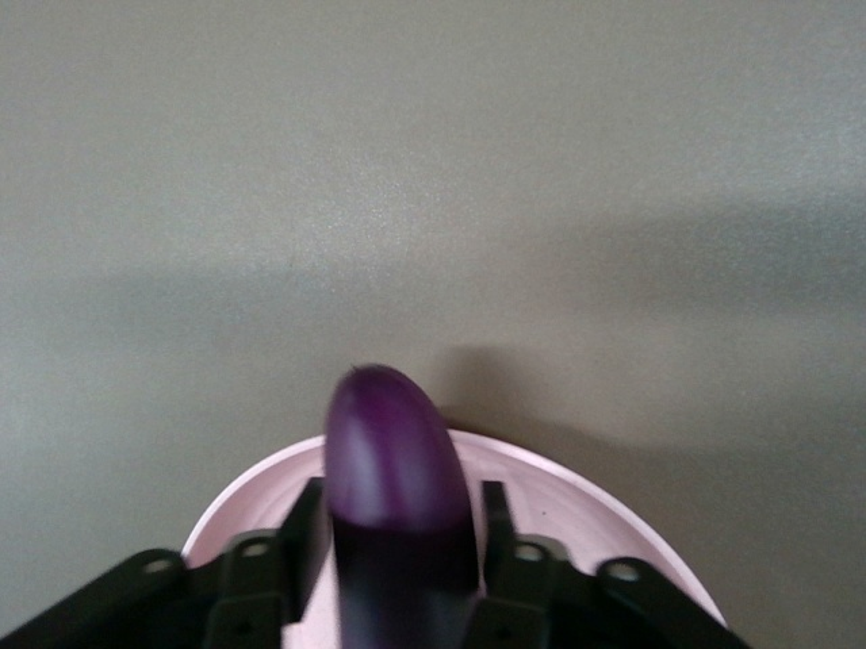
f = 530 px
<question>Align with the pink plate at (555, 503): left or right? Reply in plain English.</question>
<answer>To bring the tool in line with the pink plate at (555, 503), nudge it right.</answer>
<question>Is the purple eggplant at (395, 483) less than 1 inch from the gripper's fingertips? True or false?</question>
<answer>False.</answer>
